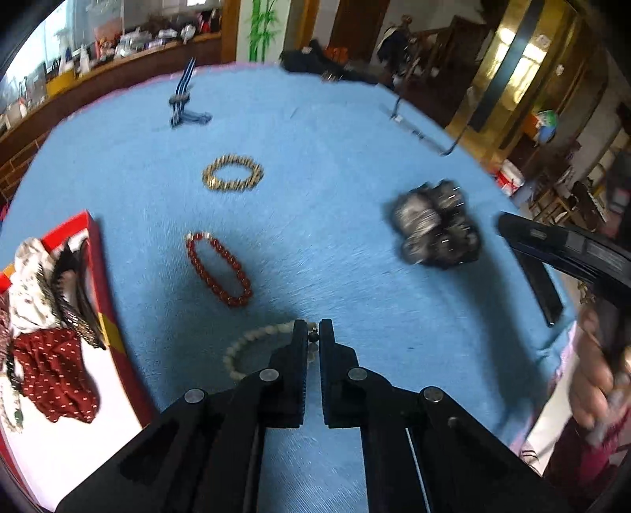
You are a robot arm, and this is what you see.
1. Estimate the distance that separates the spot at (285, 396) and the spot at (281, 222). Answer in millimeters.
Approx. 165 millimetres.
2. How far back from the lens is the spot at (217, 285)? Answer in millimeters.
Approx. 173 millimetres.
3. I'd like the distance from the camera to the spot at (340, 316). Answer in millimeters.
Approx. 181 millimetres.
